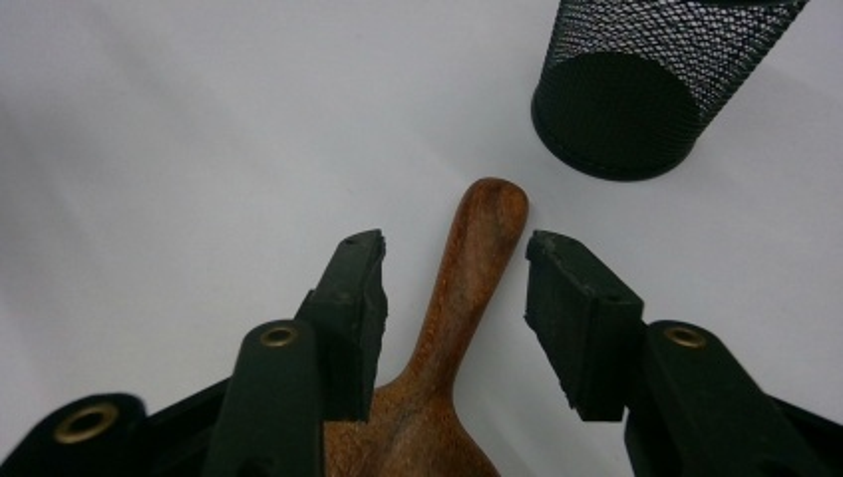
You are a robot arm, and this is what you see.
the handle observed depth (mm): 178
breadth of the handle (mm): 20
